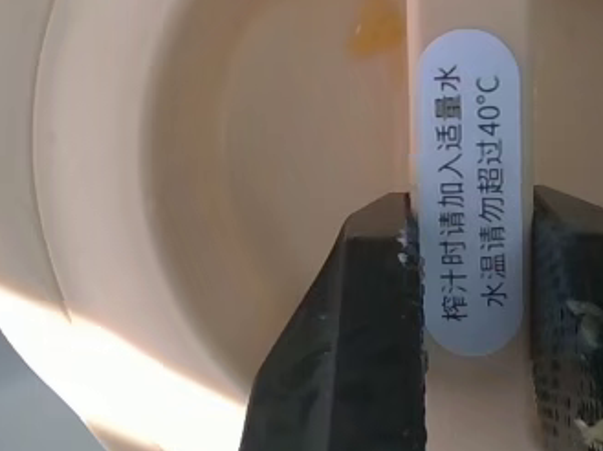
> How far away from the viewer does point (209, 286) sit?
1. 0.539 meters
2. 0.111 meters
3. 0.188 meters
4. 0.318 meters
2.
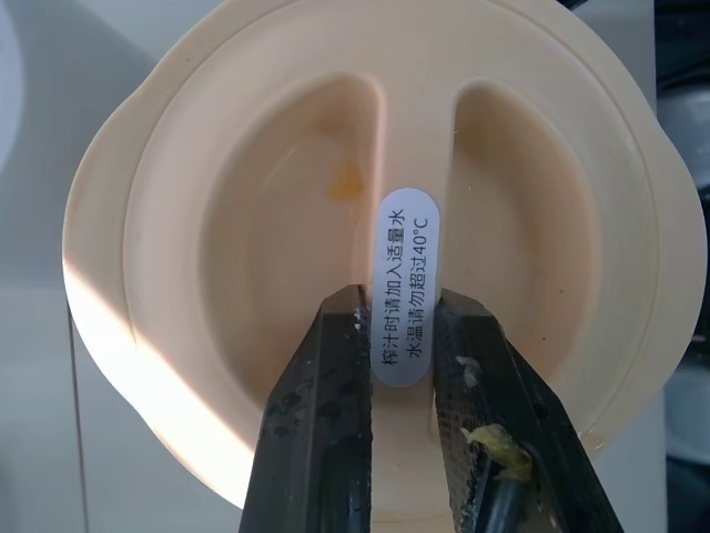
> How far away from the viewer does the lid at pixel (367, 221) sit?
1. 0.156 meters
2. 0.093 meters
2.
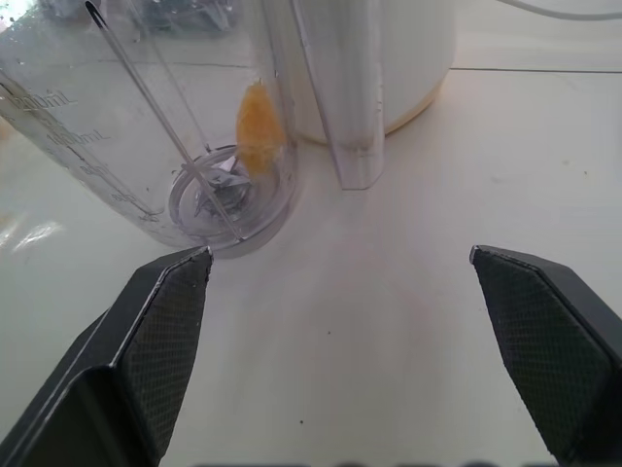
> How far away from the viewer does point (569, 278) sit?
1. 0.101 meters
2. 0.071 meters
2.
